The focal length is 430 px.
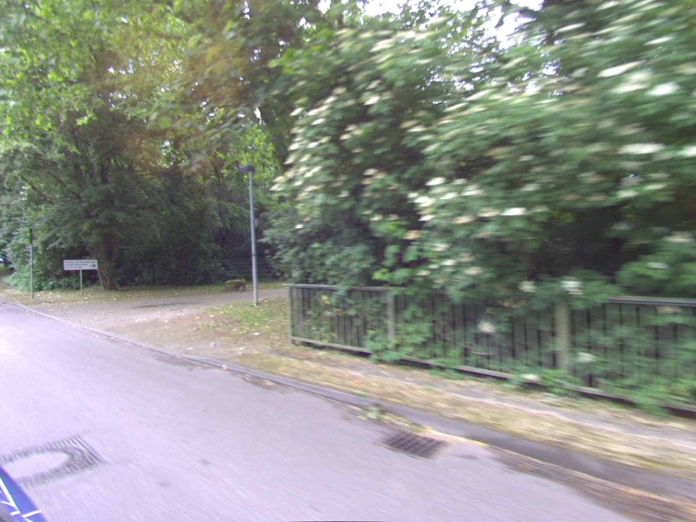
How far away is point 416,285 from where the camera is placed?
5.06 m

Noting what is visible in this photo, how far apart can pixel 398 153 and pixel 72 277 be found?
71.5 feet

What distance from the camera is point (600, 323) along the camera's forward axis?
3879 millimetres

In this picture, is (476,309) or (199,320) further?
(199,320)

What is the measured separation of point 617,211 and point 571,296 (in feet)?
6.53

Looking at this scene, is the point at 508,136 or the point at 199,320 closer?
the point at 508,136

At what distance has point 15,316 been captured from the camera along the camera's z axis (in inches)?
485

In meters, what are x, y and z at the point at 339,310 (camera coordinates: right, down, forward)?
(-0.12, 0.69, 6.24)

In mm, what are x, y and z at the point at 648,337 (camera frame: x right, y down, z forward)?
(2657, 655, 3888)

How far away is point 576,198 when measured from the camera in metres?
3.77

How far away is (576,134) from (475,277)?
151 cm

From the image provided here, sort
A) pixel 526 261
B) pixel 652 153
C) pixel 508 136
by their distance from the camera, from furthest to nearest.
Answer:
pixel 526 261, pixel 508 136, pixel 652 153

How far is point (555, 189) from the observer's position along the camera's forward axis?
3.89m

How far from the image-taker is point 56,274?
74.1 feet

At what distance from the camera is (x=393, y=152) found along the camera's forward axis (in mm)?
4825

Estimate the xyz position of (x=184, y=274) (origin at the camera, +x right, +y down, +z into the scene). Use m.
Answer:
(-8.46, 0.69, 22.30)

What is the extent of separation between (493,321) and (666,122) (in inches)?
100.0

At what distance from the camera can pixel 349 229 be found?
6.53 meters

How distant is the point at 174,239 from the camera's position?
2121cm

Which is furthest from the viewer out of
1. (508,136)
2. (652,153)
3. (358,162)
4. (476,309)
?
(358,162)

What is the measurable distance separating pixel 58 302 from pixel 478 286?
17091mm

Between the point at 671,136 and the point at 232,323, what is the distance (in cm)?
853

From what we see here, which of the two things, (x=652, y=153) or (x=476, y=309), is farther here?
(x=476, y=309)
